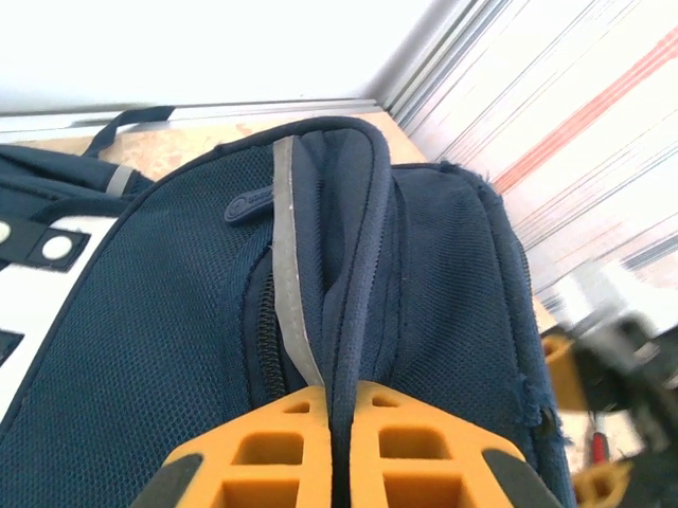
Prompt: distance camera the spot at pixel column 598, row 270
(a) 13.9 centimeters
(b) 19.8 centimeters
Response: b

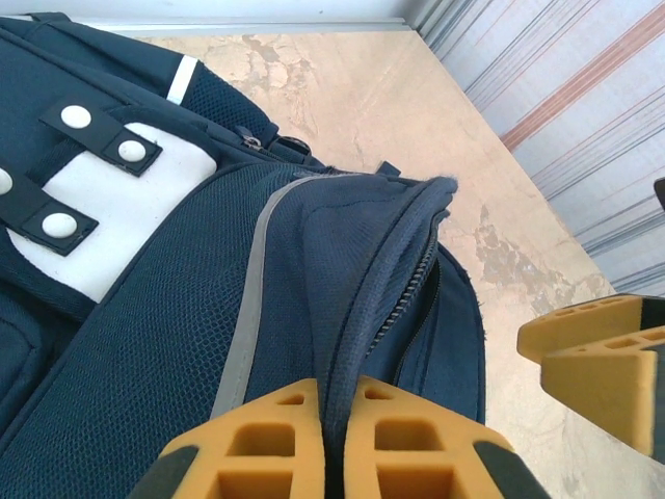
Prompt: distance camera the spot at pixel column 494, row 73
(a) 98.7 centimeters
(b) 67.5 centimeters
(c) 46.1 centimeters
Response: b

